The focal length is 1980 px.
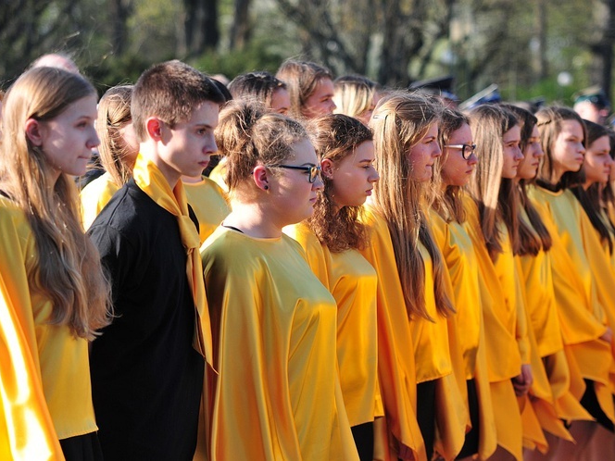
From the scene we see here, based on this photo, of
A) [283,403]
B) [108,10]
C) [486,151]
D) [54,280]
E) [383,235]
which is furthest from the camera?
[108,10]

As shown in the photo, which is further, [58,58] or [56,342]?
[58,58]

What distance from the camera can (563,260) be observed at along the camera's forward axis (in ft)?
42.5

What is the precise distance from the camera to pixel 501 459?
11.7 meters

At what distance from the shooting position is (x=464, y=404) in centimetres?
1017

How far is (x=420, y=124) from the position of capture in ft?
31.5

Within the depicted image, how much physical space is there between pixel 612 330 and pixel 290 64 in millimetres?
2988

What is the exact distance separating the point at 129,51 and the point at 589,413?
23258 mm

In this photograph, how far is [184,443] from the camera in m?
7.04

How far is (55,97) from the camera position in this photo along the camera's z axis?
20.2 ft

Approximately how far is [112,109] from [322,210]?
3.40ft

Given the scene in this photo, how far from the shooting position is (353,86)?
494 inches

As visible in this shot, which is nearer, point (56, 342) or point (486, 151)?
point (56, 342)

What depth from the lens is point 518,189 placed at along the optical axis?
12078mm

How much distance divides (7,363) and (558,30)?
5249 cm

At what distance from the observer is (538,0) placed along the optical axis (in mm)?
49565

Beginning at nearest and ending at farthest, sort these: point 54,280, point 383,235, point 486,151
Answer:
point 54,280 < point 383,235 < point 486,151

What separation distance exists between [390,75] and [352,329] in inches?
924

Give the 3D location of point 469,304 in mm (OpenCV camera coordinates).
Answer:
(856, 390, 10482)

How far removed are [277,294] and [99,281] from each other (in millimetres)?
1336

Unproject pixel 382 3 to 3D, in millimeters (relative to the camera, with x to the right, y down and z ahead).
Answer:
(1201, -3618, 31492)

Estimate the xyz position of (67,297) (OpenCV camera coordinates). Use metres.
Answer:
(-0.74, 0.21, 6.11)

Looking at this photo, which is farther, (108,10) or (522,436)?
(108,10)
